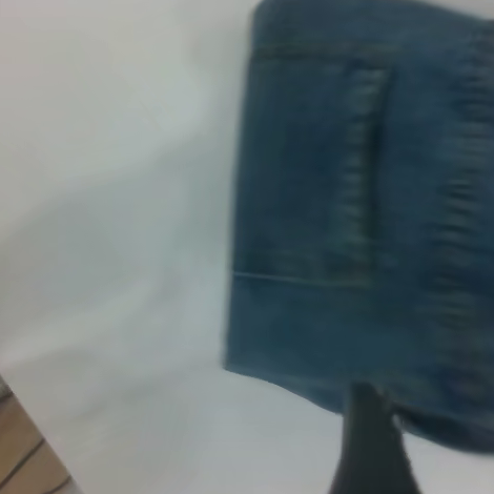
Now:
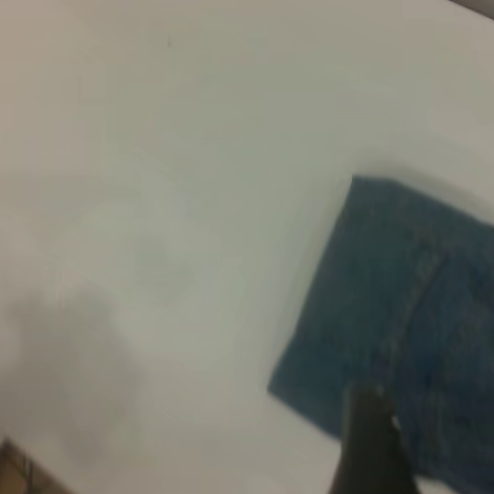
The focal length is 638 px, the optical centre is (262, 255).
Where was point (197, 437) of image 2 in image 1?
[197, 396]
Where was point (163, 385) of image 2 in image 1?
[165, 313]
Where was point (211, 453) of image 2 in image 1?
[213, 422]
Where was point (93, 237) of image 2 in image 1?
[103, 80]
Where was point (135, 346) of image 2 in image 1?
[136, 250]
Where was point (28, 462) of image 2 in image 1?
out of view
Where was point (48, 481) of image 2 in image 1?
[13, 401]
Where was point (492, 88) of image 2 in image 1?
out of view
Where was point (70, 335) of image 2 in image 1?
[59, 217]
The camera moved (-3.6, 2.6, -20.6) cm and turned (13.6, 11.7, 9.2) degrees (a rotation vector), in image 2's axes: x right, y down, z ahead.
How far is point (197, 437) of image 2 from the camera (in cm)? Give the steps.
Same point in image 1: (197, 396)
Lens distortion: small
Corrected for the turn = (197, 396) rotated by (-13.6, -11.7, -9.2) degrees = (89, 598)
Disparity in y = 598 - 437 = 161 px
Pixels from centre = 598 - 255 = 343 px
Depth = (focal length * move down - pixels from centre * move ahead) / disparity = (638 * 2.6 - 343 * (-20.6)) / 161 = (1658.8 - (-7065.8)) / 161 = 8724.6 / 161 = 54.2 cm
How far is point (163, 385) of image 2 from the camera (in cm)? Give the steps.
Same point in image 1: (165, 313)
Lens distortion: small
Corrected for the turn = (165, 313) rotated by (-13.6, -11.7, -9.2) degrees = (41, 508)
Disparity in y = 508 - 385 = 123 px
Pixels from centre = 508 - 255 = 253 px
Depth = (focal length * move down - pixels from centre * move ahead) / disparity = (638 * 2.6 - 253 * (-20.6)) / 123 = (1658.8 - (-5211.8)) / 123 = 6870.6 / 123 = 55.9 cm
